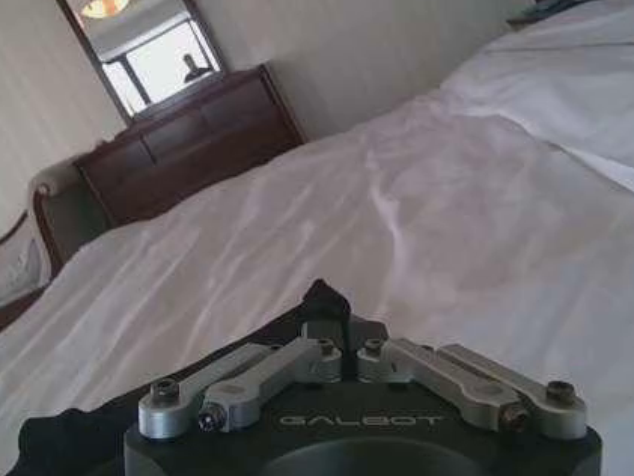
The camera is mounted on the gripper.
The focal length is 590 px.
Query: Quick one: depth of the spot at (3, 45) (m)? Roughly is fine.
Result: Roughly 3.36 m.
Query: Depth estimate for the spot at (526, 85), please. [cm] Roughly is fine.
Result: Roughly 87 cm.
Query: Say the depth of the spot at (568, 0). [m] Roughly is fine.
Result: Roughly 2.00 m.
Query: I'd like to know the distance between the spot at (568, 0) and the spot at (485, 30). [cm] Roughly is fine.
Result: Roughly 145 cm.
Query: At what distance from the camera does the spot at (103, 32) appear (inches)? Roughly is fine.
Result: Roughly 130 in.
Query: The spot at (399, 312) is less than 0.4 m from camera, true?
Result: No.
